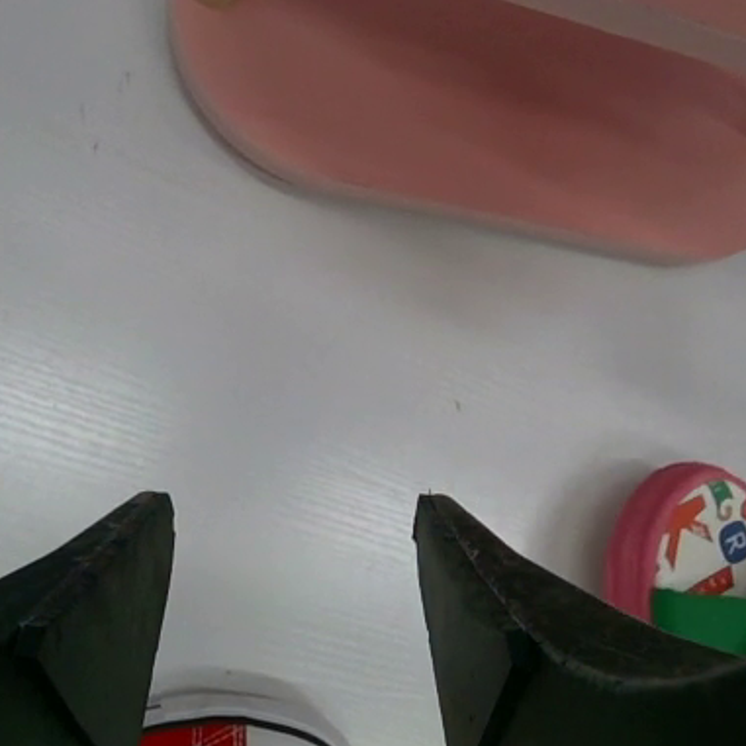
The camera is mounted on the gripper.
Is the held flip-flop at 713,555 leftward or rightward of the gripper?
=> Right
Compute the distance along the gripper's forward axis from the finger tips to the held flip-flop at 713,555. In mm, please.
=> 115 mm
